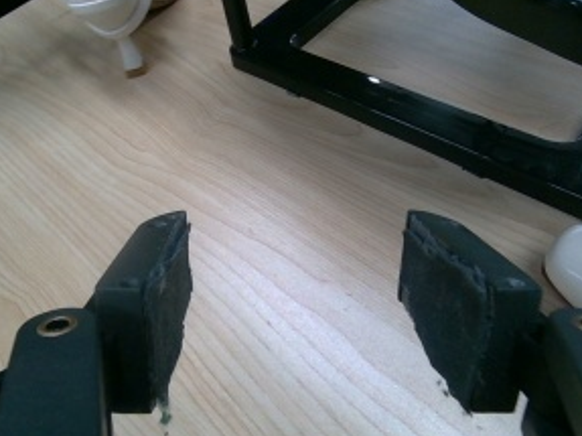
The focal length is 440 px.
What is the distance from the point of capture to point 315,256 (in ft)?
0.752

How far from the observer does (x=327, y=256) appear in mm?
228

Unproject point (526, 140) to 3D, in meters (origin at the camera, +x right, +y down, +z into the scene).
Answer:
(0.123, -0.040, 0.239)

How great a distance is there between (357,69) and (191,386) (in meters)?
0.231

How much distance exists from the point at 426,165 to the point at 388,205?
36 millimetres

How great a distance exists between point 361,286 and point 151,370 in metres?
0.157

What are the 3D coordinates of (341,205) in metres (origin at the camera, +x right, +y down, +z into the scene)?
(0.028, -0.007, 0.246)

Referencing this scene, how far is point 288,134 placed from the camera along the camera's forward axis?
11.18 inches

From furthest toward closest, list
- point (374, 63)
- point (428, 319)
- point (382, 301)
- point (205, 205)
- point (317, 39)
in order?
point (317, 39)
point (374, 63)
point (205, 205)
point (382, 301)
point (428, 319)

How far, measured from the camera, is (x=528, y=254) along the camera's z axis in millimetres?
215

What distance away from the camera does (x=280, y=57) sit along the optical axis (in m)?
0.312

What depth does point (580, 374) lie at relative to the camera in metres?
0.059

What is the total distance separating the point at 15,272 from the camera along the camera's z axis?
0.250 m

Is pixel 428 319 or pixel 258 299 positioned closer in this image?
pixel 428 319

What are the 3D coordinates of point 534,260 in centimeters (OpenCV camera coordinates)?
(11.3, 2.0, 21.3)

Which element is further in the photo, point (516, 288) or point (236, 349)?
point (236, 349)

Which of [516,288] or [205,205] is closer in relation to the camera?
[516,288]

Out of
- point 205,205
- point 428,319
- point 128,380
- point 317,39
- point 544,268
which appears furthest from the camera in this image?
point 317,39

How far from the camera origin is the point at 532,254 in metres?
0.215

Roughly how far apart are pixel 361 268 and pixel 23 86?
332 millimetres

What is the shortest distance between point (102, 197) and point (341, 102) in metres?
0.164

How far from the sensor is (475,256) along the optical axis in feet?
0.262

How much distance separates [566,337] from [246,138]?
243mm
